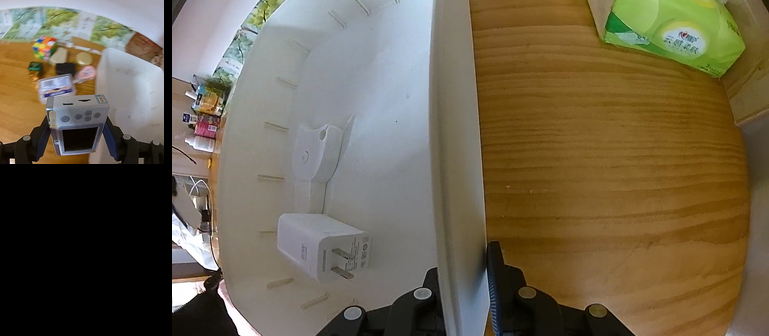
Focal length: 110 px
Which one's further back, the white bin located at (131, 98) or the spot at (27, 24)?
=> the spot at (27, 24)
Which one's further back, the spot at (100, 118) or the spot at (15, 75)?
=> the spot at (15, 75)
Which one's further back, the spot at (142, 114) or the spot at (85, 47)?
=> the spot at (85, 47)
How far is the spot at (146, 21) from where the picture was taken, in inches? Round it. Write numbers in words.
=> eleven inches
